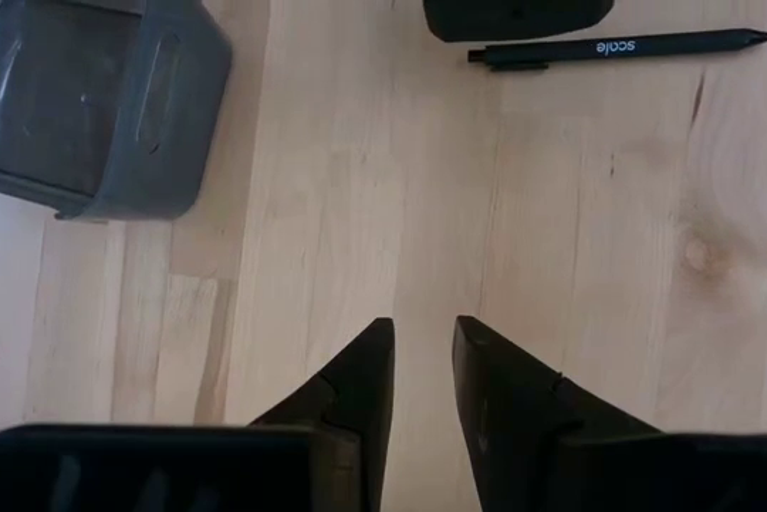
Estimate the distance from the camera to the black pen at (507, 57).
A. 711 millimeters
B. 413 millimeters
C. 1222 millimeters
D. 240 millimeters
D.
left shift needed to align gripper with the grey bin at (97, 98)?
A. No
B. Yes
B.
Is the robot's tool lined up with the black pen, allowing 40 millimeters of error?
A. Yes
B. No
B.
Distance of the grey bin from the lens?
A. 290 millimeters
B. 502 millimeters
A.
